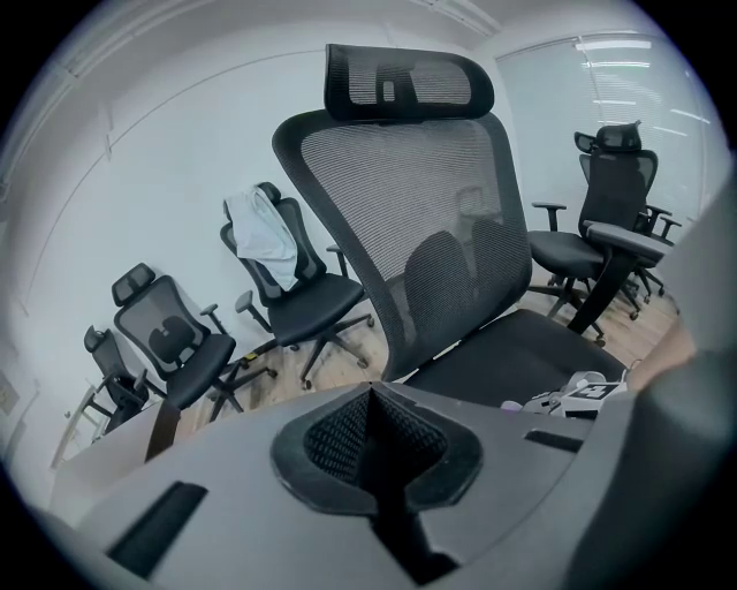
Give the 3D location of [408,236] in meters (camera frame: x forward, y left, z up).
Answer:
(0.276, -0.065, 0.101)

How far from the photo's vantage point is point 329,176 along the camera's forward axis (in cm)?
23.3

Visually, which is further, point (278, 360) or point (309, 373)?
point (278, 360)

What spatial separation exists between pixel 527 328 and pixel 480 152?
466 mm

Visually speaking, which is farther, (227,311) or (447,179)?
(227,311)

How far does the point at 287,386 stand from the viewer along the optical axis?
39.78 inches

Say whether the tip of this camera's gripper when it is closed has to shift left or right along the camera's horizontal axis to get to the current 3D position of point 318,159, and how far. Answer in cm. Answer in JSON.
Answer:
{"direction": "left", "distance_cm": 8.7}

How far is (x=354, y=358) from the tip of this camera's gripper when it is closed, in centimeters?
102.2

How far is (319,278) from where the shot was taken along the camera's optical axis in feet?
3.694

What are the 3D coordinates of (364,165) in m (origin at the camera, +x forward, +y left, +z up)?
(0.242, 0.008, 0.215)

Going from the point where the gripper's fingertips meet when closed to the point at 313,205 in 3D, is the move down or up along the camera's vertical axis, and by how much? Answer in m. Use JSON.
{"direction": "up", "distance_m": 0.185}

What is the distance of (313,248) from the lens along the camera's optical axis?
1.104m

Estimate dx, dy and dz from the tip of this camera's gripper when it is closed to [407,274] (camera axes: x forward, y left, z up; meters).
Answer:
(0.175, -0.055, 0.092)

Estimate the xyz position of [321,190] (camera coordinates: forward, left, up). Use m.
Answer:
(0.231, 0.070, 0.160)

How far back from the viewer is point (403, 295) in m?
0.287

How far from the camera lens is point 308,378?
103.1 centimetres

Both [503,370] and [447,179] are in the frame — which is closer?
[447,179]

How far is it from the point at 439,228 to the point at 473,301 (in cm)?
17.4

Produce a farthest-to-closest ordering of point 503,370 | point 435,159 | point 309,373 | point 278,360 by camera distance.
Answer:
point 278,360 > point 309,373 > point 503,370 > point 435,159

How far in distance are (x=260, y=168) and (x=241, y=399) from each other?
1577mm

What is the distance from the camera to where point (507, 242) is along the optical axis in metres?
0.330

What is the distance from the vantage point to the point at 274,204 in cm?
92.4

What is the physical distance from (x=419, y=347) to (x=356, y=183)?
306mm

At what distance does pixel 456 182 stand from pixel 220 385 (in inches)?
56.48

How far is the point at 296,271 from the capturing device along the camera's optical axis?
3.477 feet

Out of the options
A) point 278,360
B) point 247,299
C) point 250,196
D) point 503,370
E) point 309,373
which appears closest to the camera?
point 503,370

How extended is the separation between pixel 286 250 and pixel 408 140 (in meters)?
0.916
